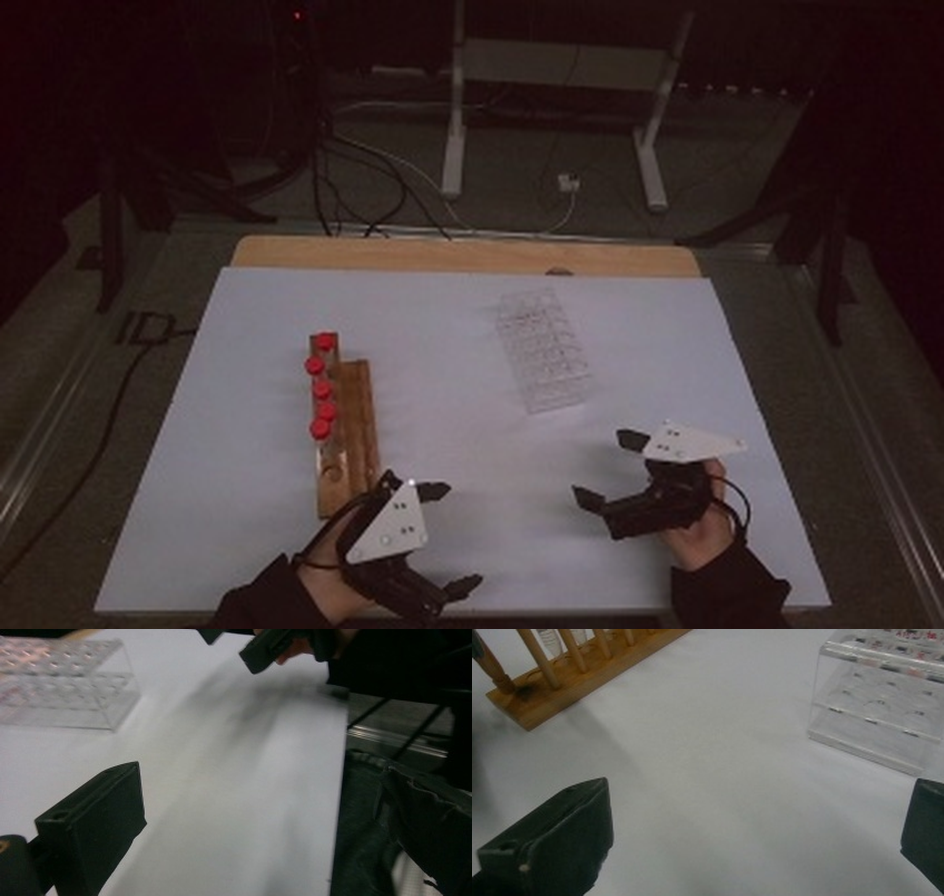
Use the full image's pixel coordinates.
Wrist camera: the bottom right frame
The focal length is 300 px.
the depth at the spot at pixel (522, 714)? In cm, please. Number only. 26.4
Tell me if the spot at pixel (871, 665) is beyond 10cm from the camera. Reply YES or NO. YES.
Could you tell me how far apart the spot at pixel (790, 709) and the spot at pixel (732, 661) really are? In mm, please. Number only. 96
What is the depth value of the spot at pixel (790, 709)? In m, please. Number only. 0.247
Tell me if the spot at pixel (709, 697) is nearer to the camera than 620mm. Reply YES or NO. YES.
